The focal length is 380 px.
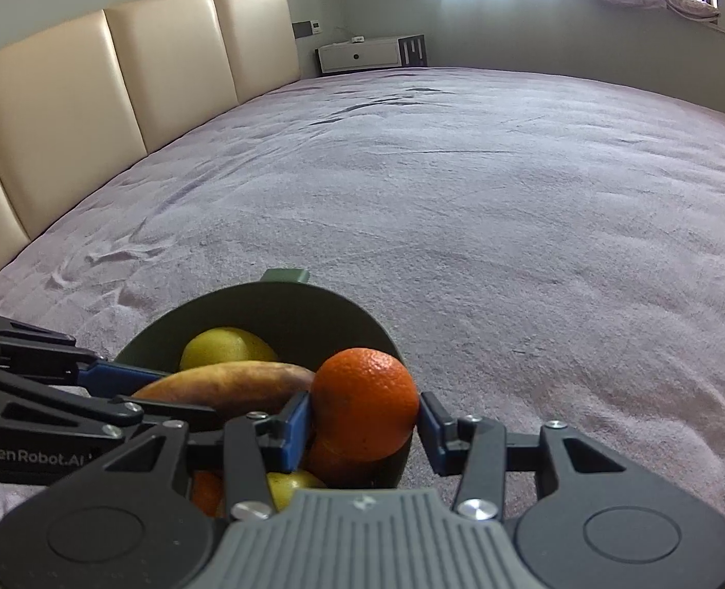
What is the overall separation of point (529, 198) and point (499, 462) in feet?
1.400

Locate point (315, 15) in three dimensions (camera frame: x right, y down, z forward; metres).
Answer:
(-0.259, -1.533, 1.702)

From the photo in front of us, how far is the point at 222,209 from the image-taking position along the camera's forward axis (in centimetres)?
54.6

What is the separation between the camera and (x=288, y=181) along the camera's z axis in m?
0.581

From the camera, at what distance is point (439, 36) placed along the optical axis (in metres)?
1.779

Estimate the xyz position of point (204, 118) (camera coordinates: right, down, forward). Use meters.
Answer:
(-0.552, -0.621, 1.175)

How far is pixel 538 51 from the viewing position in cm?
158.9

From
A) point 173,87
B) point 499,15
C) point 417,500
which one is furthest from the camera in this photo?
point 499,15

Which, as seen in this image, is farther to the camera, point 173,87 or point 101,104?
point 173,87

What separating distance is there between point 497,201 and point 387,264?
0.173m

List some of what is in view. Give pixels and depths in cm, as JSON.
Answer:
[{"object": "cream padded headboard", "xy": [89, 102], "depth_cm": 76.4}, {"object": "white bedside cabinet", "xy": [366, 53], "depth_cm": 167.1}, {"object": "banana", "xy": [228, 385], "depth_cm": 16.3}, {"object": "wide lilac bedspread", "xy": [474, 194], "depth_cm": 45.8}, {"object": "orange", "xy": [366, 403], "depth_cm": 12.2}, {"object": "apple", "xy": [228, 346], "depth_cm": 22.6}]

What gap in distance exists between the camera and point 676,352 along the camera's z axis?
0.734ft

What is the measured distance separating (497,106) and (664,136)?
1.308ft

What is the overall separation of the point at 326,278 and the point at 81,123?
3.111 feet

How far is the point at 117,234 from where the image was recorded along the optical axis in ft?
1.871

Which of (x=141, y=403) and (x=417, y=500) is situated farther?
(x=141, y=403)

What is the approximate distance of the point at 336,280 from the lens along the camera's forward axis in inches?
14.26

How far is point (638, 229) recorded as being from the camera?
351 mm
